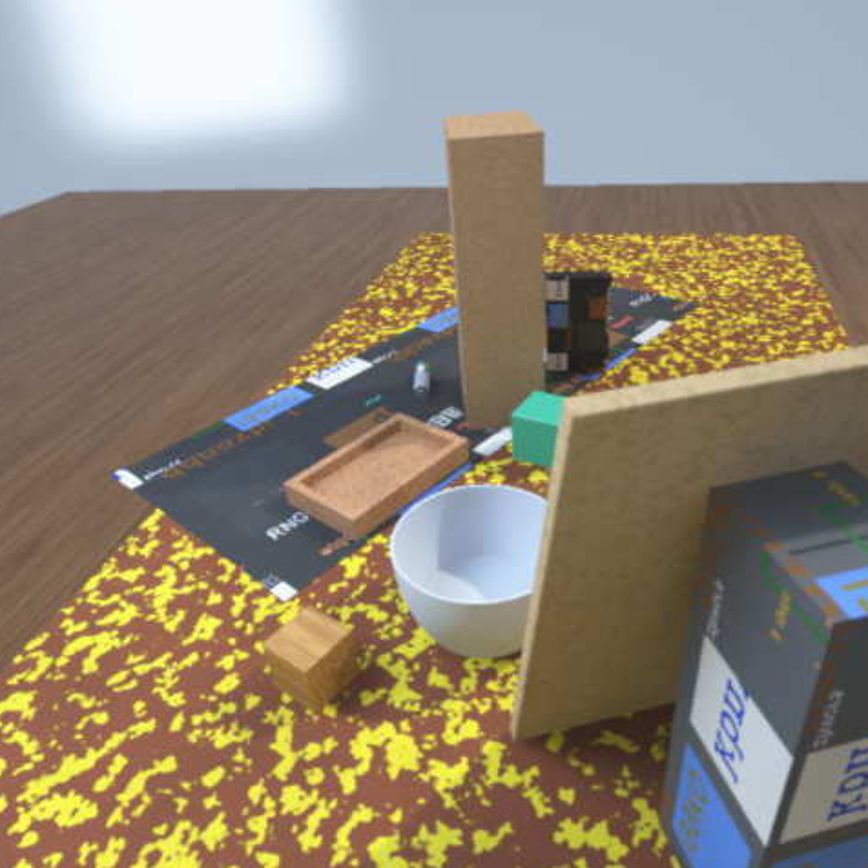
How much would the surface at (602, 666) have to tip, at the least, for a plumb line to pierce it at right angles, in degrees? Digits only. 73
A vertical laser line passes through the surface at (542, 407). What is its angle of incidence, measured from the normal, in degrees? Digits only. 0
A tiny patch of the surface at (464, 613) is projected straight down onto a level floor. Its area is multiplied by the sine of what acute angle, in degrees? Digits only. 2
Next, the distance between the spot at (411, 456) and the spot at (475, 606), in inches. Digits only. 8.7
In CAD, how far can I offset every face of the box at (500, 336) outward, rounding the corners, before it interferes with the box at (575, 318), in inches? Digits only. 0.6
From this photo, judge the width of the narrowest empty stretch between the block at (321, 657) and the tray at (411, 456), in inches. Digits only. 3.7
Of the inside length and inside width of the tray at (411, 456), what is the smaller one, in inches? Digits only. 2.4
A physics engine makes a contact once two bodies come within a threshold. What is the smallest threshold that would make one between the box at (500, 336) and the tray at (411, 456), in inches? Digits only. 1.3
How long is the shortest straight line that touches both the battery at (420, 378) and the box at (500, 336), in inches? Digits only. 1.2
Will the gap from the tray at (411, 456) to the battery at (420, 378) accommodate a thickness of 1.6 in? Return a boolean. True
